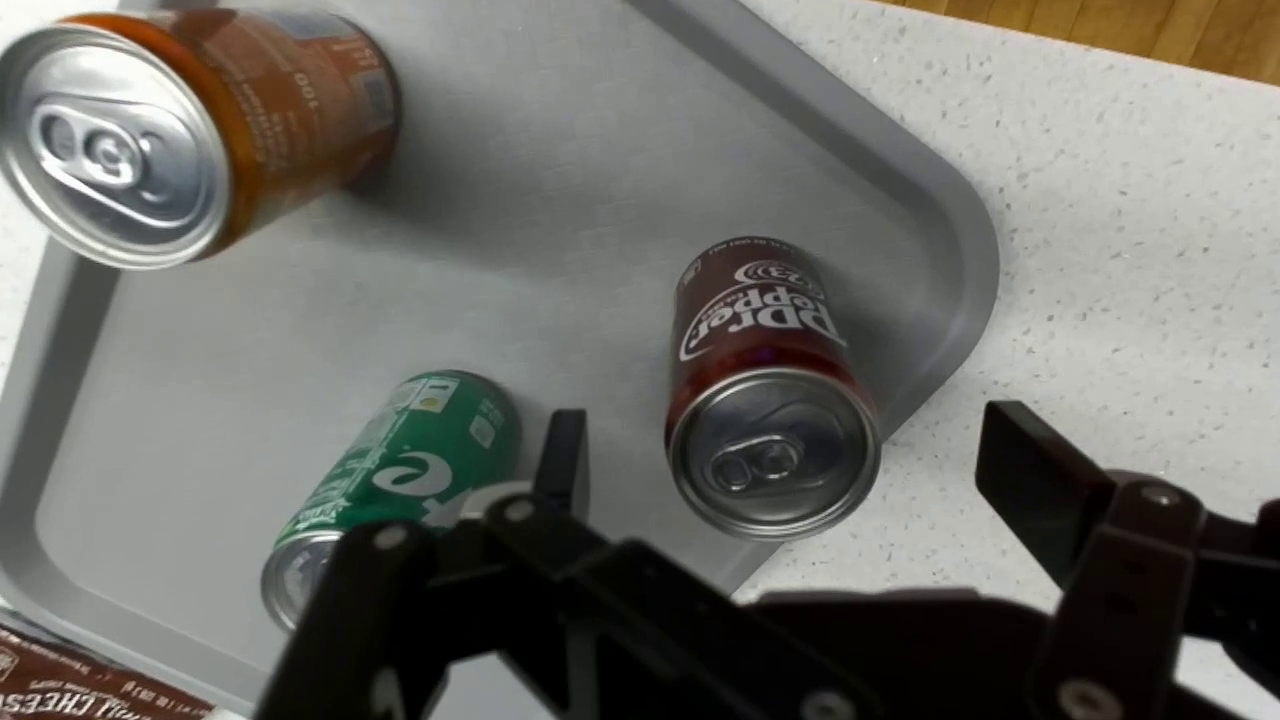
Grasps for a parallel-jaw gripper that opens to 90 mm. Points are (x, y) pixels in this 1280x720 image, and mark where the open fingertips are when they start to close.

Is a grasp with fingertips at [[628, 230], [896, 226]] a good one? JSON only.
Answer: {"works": false, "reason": "misses"}

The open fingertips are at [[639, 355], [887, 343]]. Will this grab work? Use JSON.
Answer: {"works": true}

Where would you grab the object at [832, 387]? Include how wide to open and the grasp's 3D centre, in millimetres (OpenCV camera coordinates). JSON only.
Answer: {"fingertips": [[635, 420], [896, 373]], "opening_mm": 77, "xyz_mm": [34, 14, 214]}

